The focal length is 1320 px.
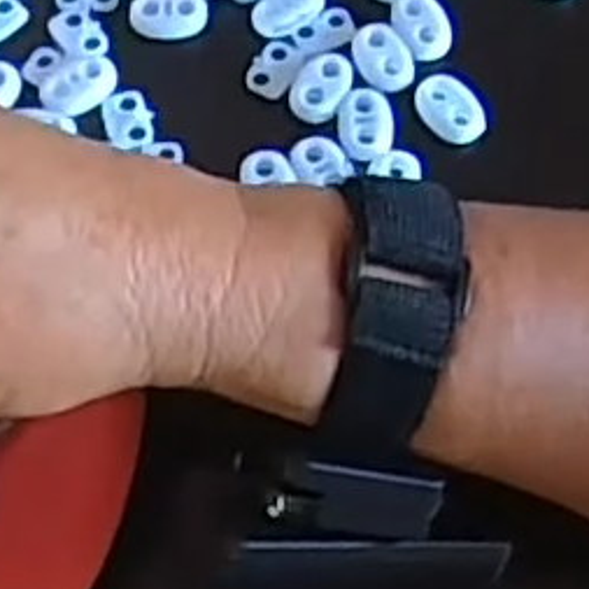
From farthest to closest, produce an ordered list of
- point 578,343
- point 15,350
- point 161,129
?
point 161,129 → point 578,343 → point 15,350

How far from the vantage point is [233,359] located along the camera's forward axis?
0.26m

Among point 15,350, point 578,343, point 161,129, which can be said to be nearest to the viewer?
point 15,350

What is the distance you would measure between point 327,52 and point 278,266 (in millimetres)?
142

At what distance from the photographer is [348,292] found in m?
0.26

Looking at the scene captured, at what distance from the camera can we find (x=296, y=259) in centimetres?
26.0

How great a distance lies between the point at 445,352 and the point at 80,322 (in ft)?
0.24

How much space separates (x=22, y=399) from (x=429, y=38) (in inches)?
7.36

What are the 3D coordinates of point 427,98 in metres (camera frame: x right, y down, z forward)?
(0.038, -0.056, 0.377)

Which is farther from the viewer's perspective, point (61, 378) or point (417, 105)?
point (417, 105)

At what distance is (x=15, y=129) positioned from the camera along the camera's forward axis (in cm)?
25.4

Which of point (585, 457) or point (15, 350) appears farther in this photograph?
point (585, 457)

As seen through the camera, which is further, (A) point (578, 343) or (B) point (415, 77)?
(B) point (415, 77)

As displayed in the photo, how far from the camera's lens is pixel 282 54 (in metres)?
0.39

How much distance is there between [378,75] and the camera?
379 millimetres

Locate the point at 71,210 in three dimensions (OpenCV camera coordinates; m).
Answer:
(-0.042, -0.016, 0.246)

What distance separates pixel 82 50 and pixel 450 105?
108 millimetres

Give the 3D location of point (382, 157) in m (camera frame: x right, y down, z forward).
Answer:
(0.025, -0.039, 0.369)

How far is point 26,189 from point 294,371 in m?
0.06

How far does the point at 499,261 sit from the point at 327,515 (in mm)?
63

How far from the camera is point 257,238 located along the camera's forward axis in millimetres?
261

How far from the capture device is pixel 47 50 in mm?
384

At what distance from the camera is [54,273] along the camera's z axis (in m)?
0.24
